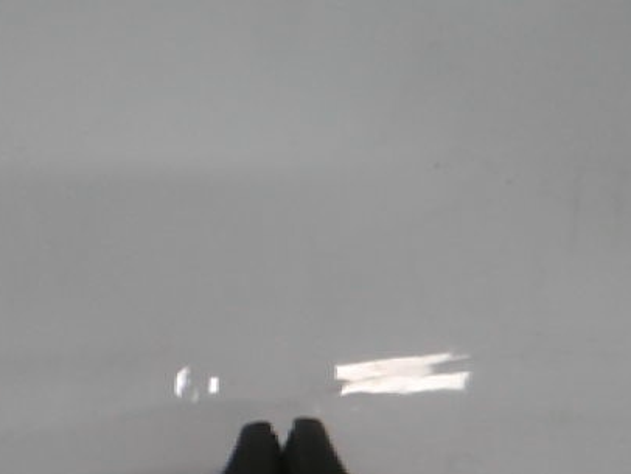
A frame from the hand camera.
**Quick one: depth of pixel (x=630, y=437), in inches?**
I'd say 5.9 in.

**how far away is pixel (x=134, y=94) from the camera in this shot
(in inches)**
6.0 in.

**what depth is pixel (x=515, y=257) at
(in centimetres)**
Around 15.2 cm.

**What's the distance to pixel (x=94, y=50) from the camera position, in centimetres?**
Looks like 15.3 cm.

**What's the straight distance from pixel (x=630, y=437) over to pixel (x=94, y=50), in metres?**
It's about 0.130 m.

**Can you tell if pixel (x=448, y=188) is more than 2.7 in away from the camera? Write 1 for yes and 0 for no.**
1

